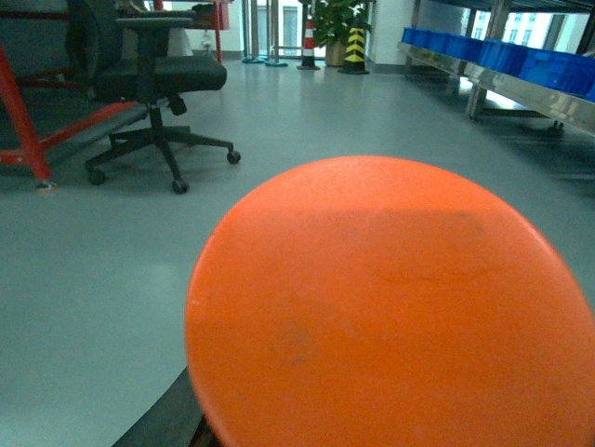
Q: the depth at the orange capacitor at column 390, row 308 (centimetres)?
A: 6.8 centimetres
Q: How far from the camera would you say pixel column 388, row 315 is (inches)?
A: 2.7 inches
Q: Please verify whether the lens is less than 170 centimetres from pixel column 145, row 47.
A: yes
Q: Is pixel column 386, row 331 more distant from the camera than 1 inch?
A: yes
